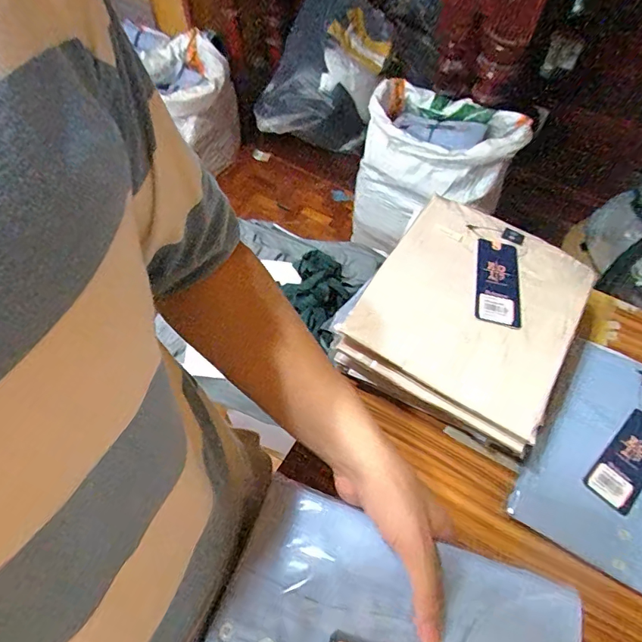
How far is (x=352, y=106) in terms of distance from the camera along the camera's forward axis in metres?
1.74

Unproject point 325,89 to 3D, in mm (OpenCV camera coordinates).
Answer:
(18, -874, 1697)

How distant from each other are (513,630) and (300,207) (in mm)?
1653

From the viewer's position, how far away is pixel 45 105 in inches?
6.49

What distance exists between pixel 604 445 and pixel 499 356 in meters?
0.16

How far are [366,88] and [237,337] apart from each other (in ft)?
5.38

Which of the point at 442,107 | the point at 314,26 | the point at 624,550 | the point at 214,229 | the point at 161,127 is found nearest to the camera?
the point at 161,127

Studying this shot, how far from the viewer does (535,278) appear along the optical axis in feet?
1.64

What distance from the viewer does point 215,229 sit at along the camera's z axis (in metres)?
0.35

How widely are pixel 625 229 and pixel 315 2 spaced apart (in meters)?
1.28

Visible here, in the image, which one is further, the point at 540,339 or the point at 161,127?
the point at 540,339

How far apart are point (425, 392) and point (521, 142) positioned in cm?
95.3

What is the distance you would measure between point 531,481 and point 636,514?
98mm

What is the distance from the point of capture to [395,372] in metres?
0.47

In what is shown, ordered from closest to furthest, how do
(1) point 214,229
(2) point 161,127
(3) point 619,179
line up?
1. (2) point 161,127
2. (1) point 214,229
3. (3) point 619,179

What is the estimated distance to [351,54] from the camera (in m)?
1.78

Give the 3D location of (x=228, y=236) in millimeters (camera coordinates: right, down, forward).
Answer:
(-75, -68, 363)

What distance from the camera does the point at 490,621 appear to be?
0.32m

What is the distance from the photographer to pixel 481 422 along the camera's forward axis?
440 mm

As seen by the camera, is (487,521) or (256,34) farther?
(256,34)

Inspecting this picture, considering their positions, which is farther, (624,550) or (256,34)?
(256,34)

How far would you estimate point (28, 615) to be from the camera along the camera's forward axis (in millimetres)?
223

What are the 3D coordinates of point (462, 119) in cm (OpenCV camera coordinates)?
(40.7, -58.3, 129.8)
